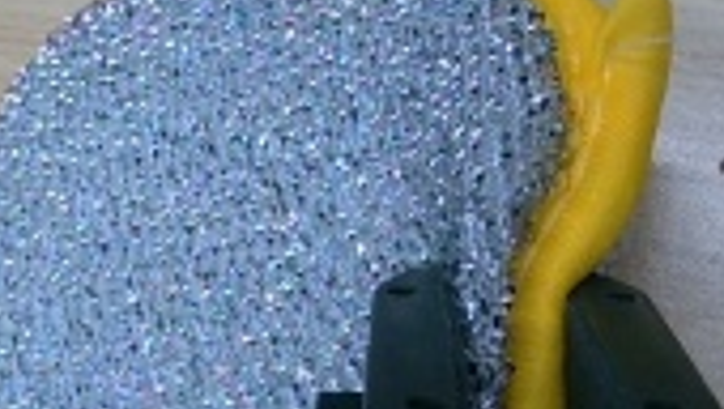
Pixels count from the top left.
Is the spot at (313, 368) farther from the camera than the spot at (709, 236)?
Answer:
no
Checking: how far is the spot at (653, 355) from my camera right now, in inches? Round it. Use a full sentence.
Answer:
Seen from the camera, the spot at (653, 355) lies at a depth of 3 in.
distance camera the spot at (632, 100)
[inches] Round it. Use a full sentence.
Answer:
Measured from the camera, the spot at (632, 100) is 4 in away.
